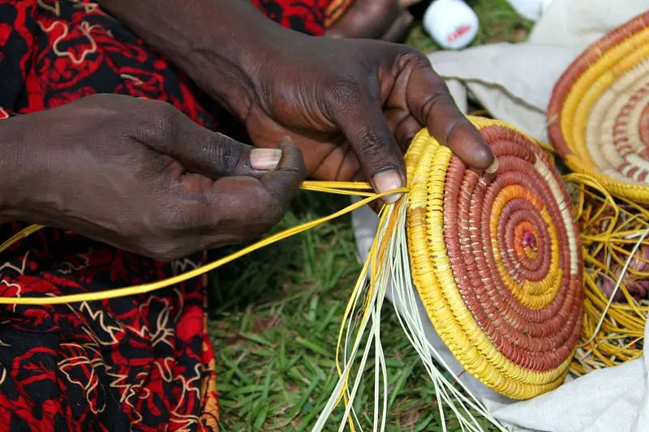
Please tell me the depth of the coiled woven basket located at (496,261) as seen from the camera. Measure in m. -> Maybe 0.621 m.
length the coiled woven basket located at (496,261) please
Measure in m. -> It comes to about 0.170 m.
